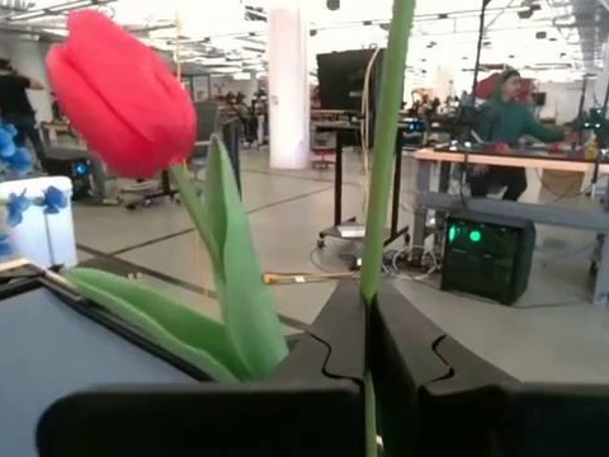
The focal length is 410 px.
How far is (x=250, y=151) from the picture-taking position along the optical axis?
594.9 centimetres

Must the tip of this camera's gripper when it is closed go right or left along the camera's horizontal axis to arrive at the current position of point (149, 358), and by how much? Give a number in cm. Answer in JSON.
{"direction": "left", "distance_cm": 20.1}

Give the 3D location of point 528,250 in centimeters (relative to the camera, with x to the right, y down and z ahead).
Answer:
(132.5, 13.1, 234.6)

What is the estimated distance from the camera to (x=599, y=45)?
15.072 feet

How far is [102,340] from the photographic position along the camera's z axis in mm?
533

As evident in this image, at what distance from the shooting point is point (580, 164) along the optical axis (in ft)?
7.040

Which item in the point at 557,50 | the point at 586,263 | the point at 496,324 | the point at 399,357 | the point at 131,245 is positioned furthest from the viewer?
the point at 557,50

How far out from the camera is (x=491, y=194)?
8.503 feet

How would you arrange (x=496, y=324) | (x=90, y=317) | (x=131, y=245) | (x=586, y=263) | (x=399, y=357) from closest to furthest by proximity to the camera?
(x=399, y=357) < (x=90, y=317) < (x=496, y=324) < (x=586, y=263) < (x=131, y=245)

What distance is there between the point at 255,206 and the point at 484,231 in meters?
2.595

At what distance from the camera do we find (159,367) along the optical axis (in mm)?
481

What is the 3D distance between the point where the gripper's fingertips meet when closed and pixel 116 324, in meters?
0.524

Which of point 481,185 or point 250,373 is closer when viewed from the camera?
point 250,373

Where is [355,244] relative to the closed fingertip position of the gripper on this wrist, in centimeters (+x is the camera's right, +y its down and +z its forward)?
(39.0, 10.6, 309.8)

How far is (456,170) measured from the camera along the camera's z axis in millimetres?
2704

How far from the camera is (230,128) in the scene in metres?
3.385

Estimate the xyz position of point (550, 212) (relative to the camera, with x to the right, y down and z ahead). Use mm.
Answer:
(1433, -92, 2306)

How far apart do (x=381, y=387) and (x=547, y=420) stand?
0.173ft

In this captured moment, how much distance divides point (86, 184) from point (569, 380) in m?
4.719

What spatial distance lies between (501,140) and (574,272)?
3.469 feet

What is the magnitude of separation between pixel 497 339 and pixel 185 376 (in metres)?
1.946

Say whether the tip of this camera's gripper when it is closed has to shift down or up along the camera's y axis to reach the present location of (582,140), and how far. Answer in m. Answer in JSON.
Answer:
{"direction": "up", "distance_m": 0.567}

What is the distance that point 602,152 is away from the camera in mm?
2229

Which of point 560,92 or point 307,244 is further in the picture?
point 560,92

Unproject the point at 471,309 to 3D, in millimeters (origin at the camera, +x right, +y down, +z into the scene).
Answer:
(965, 465, 2313)

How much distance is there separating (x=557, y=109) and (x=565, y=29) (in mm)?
908

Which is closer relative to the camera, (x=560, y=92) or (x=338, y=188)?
(x=338, y=188)
